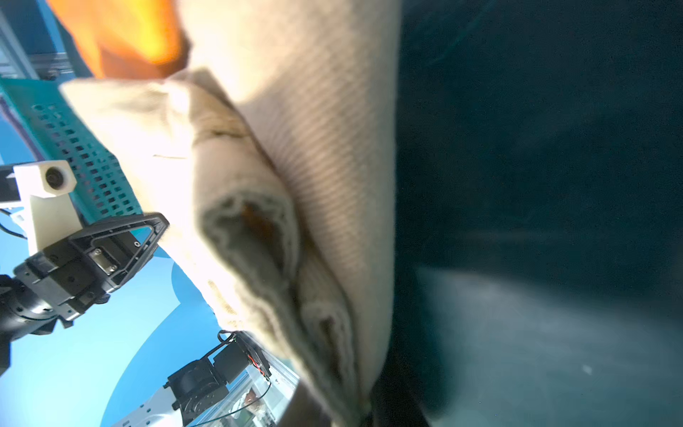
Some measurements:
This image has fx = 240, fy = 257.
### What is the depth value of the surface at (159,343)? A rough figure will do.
715 mm.

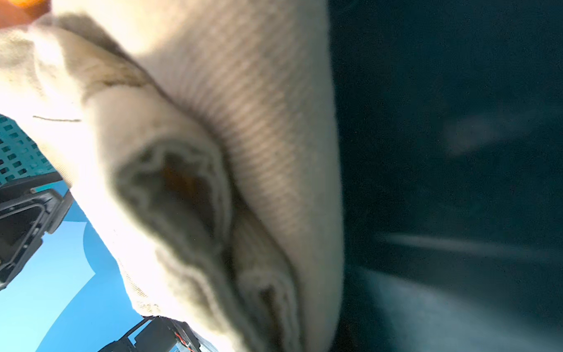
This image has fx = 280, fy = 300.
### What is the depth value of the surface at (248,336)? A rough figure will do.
65 mm.

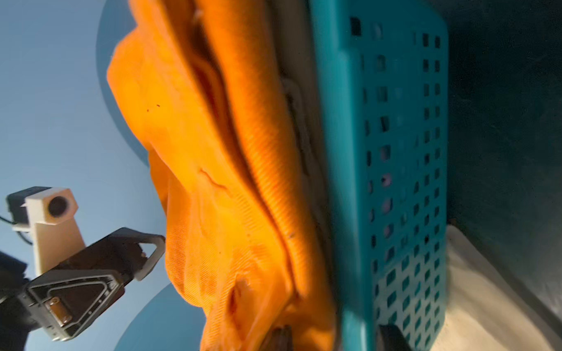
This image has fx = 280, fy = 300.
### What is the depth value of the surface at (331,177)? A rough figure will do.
89 mm.

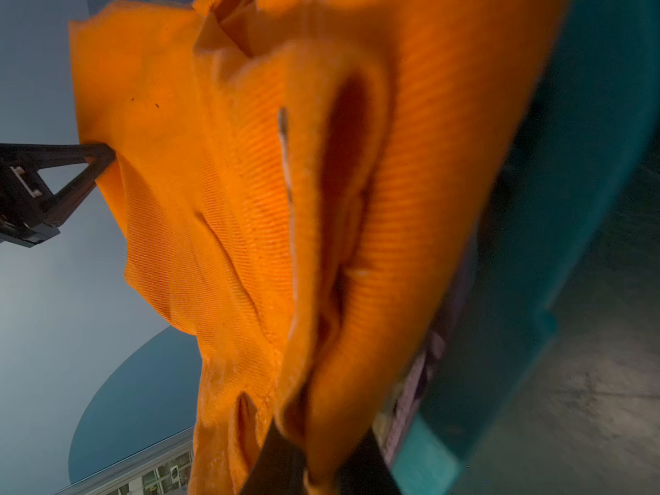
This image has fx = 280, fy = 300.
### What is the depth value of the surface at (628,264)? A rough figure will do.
128 mm.

